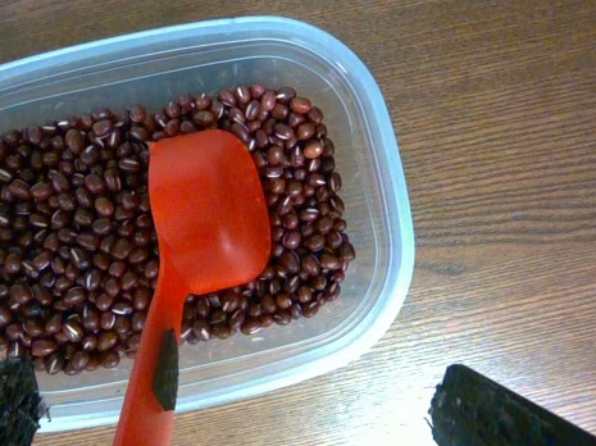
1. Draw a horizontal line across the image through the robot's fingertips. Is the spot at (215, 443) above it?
no
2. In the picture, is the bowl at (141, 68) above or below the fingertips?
above
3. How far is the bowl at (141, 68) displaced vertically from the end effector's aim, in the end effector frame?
63 millimetres up
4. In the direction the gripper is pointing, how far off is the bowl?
74 millimetres
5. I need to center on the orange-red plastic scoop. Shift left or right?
left
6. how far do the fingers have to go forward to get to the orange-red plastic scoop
52 millimetres
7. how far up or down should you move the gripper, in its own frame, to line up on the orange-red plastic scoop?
20 millimetres up
